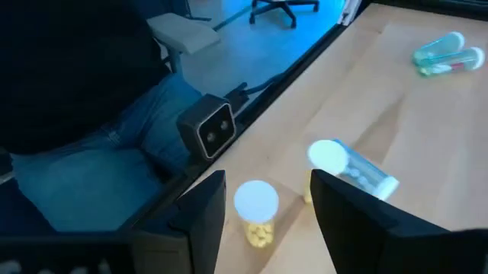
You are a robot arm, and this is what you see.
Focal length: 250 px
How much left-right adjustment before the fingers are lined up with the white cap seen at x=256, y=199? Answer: left by 0.6 cm
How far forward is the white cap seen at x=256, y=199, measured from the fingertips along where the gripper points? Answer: 3.2 cm
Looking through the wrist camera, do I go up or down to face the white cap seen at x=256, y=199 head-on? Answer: down
